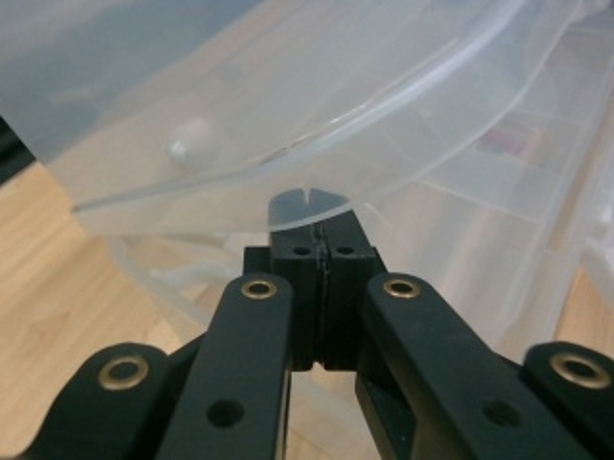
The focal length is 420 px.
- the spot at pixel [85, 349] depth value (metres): 0.263
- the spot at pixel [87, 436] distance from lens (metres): 0.047
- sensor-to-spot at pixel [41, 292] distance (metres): 0.295
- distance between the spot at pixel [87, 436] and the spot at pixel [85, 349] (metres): 0.253
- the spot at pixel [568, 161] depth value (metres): 0.348
